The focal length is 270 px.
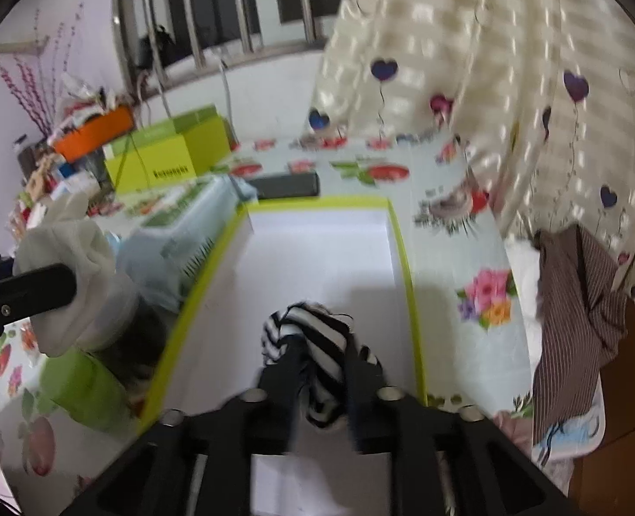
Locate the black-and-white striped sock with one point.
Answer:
(314, 330)

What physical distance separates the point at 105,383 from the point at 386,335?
208 mm

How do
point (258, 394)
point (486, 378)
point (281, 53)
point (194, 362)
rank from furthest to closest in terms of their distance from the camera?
point (281, 53) → point (194, 362) → point (486, 378) → point (258, 394)

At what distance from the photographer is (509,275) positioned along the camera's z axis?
0.17 metres

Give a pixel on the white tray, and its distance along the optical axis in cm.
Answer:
(319, 256), 24.9 cm

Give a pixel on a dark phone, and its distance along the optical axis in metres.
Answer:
(284, 185), 0.356 metres

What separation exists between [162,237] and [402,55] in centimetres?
42.1

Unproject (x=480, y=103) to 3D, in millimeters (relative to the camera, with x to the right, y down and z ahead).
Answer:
(281, -275, 348)

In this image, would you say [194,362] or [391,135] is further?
[391,135]

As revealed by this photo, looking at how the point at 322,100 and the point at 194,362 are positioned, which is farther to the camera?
the point at 322,100

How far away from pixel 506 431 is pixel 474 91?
47.5cm

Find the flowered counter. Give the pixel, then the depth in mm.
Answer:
(458,247), 227 mm

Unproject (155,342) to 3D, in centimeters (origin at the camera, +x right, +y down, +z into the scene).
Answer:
(-13.1, 6.6, 18.1)

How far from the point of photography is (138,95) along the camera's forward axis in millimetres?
530

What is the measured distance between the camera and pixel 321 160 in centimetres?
44.6

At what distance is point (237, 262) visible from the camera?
252 mm

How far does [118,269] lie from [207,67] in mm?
531

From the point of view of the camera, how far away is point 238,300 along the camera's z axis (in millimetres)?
218

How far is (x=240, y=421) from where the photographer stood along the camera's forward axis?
2.46 inches

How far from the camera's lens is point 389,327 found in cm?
18.3

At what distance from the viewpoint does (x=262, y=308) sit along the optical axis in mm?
209
